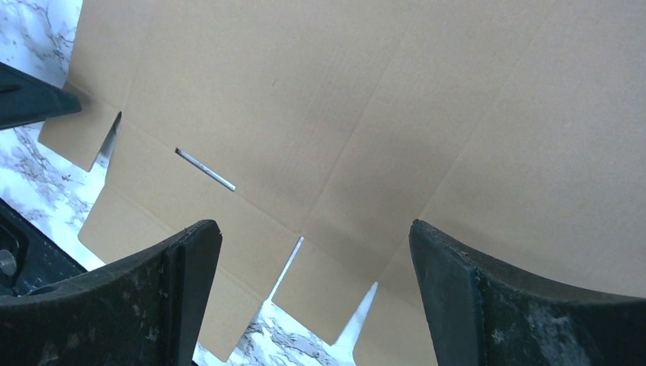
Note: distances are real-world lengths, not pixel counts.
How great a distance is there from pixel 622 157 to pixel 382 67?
0.13 metres

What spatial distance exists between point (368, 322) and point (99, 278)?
0.589 ft

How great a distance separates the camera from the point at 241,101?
23.3 centimetres

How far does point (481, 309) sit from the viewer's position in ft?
0.26

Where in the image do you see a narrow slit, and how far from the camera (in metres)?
(204,169), 0.254 metres

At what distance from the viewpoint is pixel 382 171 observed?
0.673ft

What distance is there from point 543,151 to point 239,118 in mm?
190

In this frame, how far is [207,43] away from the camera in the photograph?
0.24 metres

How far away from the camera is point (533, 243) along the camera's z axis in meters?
0.18

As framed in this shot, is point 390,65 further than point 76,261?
No

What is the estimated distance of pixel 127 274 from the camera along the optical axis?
8.5 centimetres

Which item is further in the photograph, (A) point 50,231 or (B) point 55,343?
(A) point 50,231

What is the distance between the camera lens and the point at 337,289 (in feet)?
0.75

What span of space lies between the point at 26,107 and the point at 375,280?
0.28m

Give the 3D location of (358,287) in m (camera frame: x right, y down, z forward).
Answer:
(0.022, 0.069, 0.222)

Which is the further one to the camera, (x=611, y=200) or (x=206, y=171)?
(x=206, y=171)

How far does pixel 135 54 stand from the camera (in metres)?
0.26

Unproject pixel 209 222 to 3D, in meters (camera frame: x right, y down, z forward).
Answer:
(-0.049, 0.016, 0.140)
